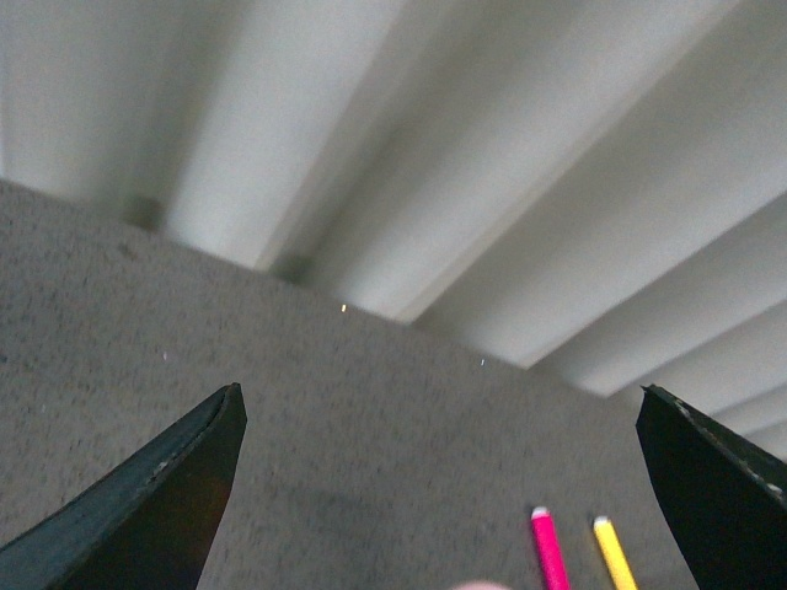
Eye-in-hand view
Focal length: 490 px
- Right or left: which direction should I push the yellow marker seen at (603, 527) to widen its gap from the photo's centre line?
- right
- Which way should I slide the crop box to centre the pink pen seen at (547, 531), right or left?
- right
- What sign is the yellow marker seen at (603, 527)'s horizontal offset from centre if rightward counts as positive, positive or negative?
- positive
